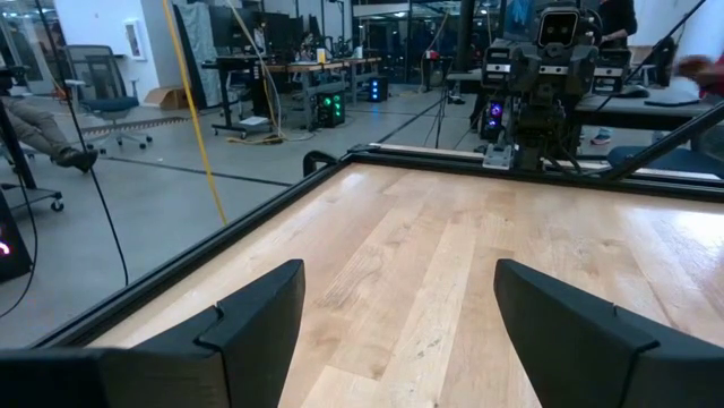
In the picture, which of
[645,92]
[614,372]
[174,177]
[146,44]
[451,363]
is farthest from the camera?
[146,44]

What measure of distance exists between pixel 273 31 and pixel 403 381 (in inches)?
196.71

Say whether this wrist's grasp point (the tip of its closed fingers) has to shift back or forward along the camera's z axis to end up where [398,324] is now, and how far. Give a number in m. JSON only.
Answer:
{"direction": "forward", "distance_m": 0.237}

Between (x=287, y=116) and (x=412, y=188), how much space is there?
471.5 centimetres

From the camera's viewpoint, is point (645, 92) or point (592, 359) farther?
point (645, 92)

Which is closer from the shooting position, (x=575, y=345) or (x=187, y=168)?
(x=575, y=345)

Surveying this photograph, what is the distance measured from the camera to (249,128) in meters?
4.640

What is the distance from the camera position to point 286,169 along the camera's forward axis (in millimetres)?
3465

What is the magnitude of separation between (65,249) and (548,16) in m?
2.615

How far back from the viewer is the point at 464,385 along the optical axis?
0.282 meters

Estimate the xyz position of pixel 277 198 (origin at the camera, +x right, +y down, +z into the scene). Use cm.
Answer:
(-13.9, -1.4, 58.4)

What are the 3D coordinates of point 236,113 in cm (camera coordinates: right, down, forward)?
(-176.7, -129.3, 503.7)

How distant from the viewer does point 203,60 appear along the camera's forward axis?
447.4 centimetres

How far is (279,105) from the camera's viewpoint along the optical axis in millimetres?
4921

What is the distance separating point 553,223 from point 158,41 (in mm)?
6317

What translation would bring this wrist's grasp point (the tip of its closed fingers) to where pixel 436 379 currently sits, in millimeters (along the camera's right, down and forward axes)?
(46, 116, 179)

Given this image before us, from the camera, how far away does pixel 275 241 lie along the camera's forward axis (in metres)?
0.492

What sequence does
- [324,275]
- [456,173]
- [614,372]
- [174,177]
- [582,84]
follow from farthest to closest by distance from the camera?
[174,177], [456,173], [582,84], [324,275], [614,372]

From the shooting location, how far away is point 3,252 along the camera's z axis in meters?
1.809

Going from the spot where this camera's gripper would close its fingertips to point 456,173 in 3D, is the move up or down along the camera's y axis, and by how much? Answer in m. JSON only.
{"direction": "up", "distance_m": 0.087}

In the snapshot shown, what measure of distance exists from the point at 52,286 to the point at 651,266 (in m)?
2.340

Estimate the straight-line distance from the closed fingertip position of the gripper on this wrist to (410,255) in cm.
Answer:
35.3

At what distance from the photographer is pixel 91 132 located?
4154 mm

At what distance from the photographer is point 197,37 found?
14.366ft

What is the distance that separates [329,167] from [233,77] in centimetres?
458.6

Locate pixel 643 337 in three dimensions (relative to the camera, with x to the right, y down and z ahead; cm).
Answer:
(4.7, 2.2, 6.2)

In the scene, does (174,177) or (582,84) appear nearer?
(582,84)
